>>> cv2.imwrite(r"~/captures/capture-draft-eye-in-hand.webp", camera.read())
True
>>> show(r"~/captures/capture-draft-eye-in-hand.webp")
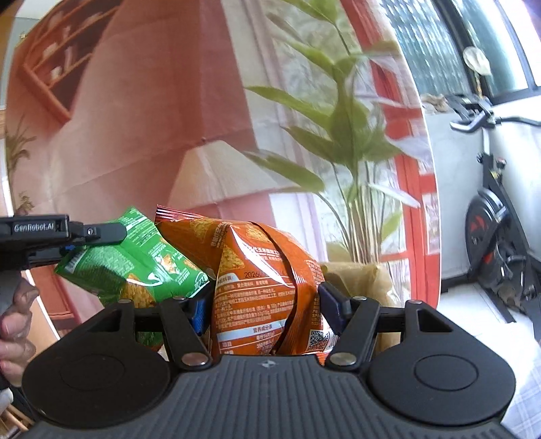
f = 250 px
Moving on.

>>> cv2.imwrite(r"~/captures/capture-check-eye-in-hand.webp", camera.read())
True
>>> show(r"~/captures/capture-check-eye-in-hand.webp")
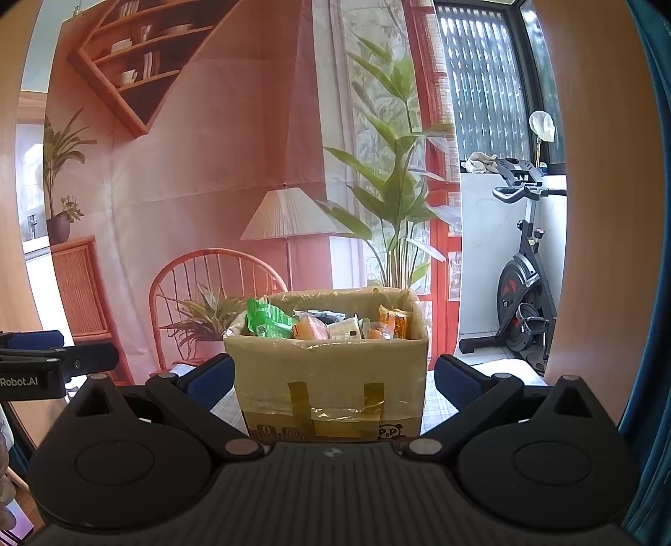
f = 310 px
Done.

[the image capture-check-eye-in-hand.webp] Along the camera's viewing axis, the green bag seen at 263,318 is 51 cm out.
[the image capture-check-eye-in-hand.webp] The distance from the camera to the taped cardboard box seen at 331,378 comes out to 43 cm.
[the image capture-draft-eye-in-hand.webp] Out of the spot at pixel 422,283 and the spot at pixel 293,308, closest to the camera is the spot at pixel 293,308.
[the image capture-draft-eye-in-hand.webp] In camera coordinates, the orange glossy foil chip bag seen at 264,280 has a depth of 11 cm.
